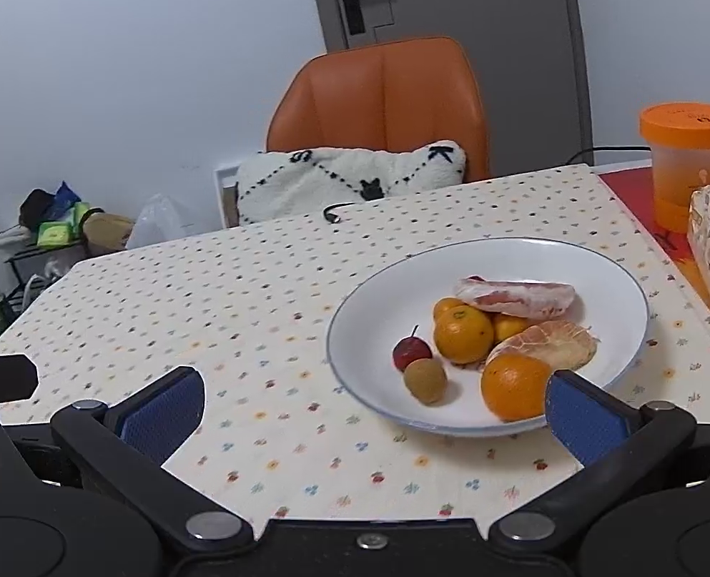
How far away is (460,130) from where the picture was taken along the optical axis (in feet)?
3.004

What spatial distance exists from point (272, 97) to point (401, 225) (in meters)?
1.357

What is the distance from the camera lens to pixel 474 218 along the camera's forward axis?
1.775ft

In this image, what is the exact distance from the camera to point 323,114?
3.513 feet

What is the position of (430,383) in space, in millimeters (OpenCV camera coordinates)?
(44, 56, 310)

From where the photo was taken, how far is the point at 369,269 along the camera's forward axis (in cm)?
49.7

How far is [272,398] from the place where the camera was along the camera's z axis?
363mm

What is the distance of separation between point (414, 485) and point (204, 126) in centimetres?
176.6

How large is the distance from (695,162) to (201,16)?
1693mm

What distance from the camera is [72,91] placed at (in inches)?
68.26

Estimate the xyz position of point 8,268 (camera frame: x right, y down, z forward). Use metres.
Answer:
(-1.460, -0.055, 1.917)

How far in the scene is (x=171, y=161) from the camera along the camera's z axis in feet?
6.110

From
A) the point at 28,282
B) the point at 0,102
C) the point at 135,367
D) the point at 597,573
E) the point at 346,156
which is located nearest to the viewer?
the point at 597,573

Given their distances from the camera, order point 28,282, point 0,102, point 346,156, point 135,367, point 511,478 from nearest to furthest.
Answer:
point 511,478 → point 135,367 → point 346,156 → point 0,102 → point 28,282

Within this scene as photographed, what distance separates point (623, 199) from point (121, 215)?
5.957ft

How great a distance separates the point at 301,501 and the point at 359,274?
0.832 feet

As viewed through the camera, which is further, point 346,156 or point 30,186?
point 30,186

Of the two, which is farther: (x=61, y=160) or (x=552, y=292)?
(x=61, y=160)

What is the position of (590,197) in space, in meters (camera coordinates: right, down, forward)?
(0.250, -0.093, 0.524)

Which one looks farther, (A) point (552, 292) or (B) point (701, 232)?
(B) point (701, 232)

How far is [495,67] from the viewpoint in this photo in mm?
1661

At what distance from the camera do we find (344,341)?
350 millimetres

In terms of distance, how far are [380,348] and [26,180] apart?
2.134 m
